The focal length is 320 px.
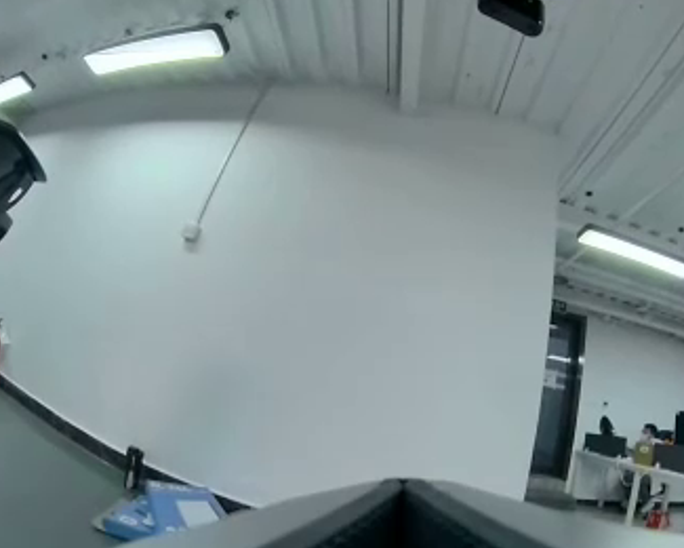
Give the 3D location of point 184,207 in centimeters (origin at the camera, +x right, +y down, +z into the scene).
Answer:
(-90.2, -38.9, 181.0)

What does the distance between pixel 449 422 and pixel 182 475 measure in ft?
4.243

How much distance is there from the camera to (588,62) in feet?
4.073

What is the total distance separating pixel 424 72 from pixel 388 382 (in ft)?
5.758

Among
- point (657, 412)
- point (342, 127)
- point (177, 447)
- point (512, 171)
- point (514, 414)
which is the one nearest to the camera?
point (514, 414)

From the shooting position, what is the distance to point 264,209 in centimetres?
171.0

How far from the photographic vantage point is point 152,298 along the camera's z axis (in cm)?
164.4

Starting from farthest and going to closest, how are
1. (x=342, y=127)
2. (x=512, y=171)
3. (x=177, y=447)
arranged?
(x=342, y=127) > (x=512, y=171) > (x=177, y=447)

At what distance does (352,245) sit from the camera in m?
1.558

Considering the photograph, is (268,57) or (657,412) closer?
(268,57)

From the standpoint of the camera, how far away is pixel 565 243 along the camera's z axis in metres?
2.522

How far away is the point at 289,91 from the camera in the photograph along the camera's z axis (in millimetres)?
2030

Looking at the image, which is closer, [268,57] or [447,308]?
[447,308]

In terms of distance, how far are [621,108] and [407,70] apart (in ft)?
4.136

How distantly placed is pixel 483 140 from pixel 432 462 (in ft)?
5.740

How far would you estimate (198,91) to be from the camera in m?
2.188

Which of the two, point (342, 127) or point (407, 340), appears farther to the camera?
point (342, 127)

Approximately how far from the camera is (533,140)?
66.08 inches

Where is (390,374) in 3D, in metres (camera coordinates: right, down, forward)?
(0.203, 0.434, 1.322)

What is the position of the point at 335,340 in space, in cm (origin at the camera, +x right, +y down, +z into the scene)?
(-3.3, 29.5, 141.1)

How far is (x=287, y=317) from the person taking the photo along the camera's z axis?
148.5 centimetres

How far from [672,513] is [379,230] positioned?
17.038 feet

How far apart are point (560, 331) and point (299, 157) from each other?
3.876 meters
